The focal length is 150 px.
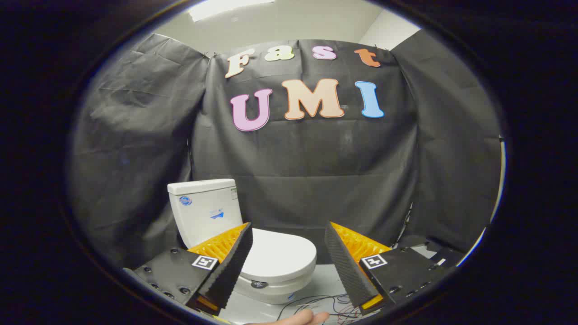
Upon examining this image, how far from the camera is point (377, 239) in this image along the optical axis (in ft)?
2.523

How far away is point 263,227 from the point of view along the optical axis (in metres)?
0.873

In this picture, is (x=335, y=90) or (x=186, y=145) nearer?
(x=335, y=90)

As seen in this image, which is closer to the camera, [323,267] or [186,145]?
[323,267]

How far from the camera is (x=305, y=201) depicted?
83.7cm

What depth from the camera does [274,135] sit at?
2.733 feet

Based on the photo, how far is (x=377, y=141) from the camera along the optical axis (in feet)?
2.466

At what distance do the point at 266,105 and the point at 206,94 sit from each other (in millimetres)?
558

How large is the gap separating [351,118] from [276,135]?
44.8 centimetres

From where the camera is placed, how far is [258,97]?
0.803 m

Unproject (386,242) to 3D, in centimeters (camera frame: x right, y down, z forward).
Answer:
(66.2, 60.2, 76.4)

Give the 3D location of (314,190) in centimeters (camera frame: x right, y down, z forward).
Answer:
(12.6, 14.5, 82.8)

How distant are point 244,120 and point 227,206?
0.595 meters

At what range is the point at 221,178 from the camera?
88.8 centimetres

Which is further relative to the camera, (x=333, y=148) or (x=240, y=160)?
(x=240, y=160)

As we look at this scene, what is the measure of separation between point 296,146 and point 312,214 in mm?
463

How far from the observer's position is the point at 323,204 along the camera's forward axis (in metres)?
0.824

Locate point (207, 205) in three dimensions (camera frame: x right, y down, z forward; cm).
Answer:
(-36.1, 17.9, 53.9)

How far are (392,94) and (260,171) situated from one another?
1.034m

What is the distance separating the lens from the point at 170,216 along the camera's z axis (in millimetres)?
551

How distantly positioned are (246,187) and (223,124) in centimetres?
50.0
